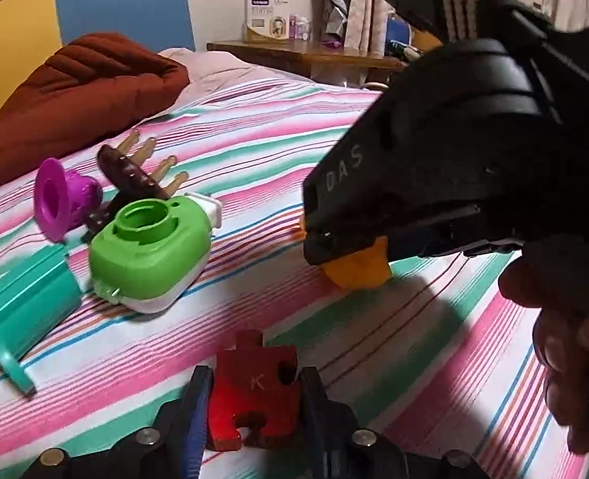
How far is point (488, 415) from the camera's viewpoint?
11.6cm

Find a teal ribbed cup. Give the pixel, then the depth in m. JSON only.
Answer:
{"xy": [21, 302], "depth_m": 0.102}

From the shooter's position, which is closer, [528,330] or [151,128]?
[528,330]

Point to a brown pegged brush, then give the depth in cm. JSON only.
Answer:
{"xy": [135, 170], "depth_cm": 16.5}

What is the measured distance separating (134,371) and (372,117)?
130 millimetres

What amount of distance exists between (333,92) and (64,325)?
511 mm

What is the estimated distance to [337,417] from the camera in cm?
8.2

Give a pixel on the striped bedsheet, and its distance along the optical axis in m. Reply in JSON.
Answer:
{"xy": [99, 395], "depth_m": 0.105}

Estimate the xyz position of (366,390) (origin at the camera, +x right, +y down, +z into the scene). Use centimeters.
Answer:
(3.3, 6.3, 12.5)

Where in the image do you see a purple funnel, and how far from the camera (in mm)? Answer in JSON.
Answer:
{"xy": [63, 197], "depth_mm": 167}

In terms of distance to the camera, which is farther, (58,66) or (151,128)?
(58,66)

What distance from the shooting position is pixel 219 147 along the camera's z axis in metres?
0.300

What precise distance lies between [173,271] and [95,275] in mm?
41

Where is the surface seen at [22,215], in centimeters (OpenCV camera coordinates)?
(-22.0, -3.0, 19.5)

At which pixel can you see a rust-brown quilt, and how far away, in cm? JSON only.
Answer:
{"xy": [46, 123], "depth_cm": 25.0}

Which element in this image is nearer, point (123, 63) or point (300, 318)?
point (300, 318)

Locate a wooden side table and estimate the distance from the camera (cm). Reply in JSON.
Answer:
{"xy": [309, 52], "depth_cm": 83.5}

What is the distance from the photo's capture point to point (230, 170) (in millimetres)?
265

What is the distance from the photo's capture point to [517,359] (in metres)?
0.143

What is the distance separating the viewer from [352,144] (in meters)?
0.079

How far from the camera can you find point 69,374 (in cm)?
10.9

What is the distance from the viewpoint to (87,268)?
0.529 feet

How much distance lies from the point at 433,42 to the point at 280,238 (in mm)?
2184
